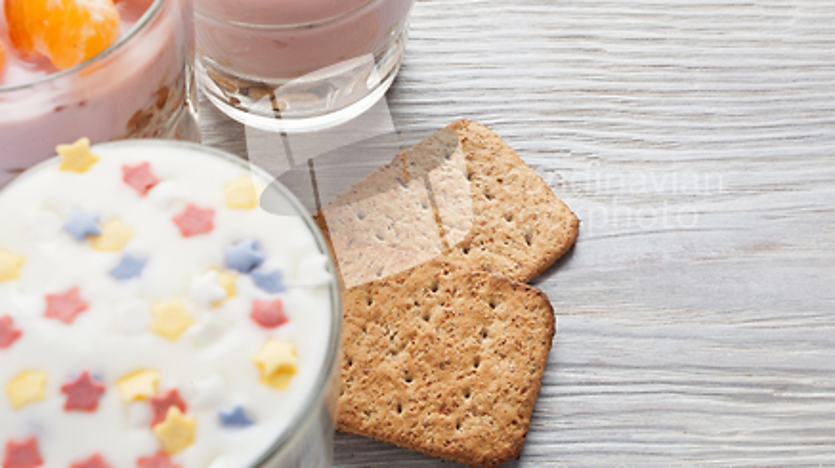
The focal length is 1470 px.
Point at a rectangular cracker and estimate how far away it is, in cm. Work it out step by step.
Pixel: (449, 211)
Opposite edges: (318, 220), (566, 205)
Apparent size = √((566 − 318)² + (220 − 205)²) = 248 px
True size ≈ 7.3 cm
Depth = focal length × true size / apparent size = 1470 × 7.3 / 248 = 43.3 cm
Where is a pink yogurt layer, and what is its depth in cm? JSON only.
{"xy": [306, 14], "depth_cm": 39.1}
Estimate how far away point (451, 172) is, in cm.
43.9
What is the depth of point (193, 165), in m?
0.32
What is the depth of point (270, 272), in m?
0.30
